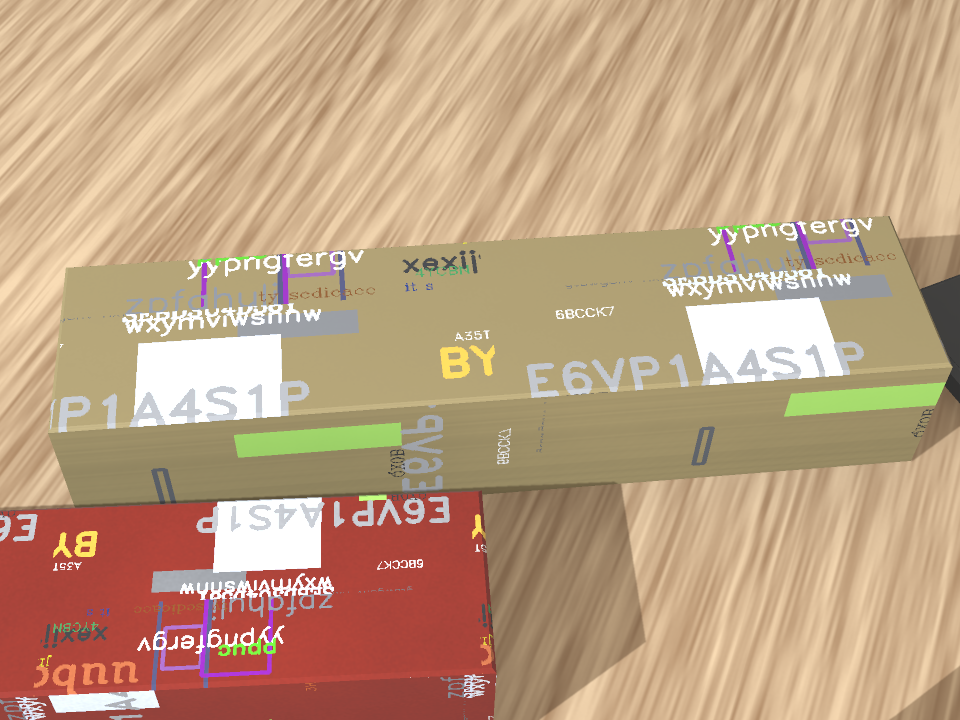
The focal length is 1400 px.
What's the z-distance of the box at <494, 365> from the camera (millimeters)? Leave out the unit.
307
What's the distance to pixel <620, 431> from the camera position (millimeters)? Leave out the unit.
315
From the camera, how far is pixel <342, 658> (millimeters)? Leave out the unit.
261
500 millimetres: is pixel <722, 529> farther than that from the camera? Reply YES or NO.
NO
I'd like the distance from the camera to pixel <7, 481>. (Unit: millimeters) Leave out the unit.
329
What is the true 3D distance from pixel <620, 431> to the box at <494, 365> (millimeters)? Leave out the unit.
33
